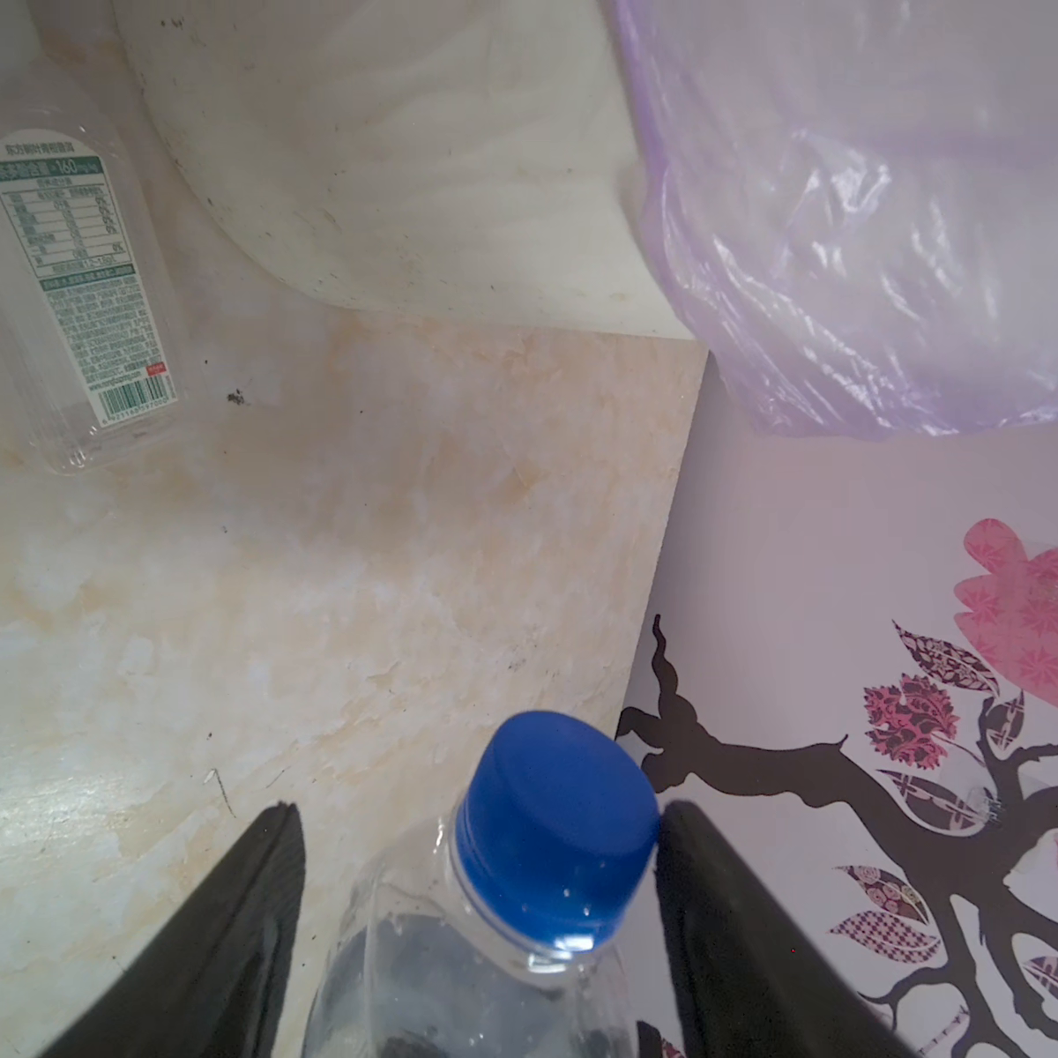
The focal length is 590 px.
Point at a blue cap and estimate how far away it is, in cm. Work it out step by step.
Pixel: (556, 828)
Endpoints: (509, 925), (601, 733)
Apparent size = √((601 − 509)² + (925 − 733)²) = 213 px
Physical size ≈ 3.1 cm
Distance = focal length × physical size ÷ apparent size = 590 × 3.1 ÷ 213 = 8.6 cm
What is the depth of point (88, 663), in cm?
24.9
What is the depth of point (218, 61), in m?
0.187
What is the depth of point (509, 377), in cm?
43.7
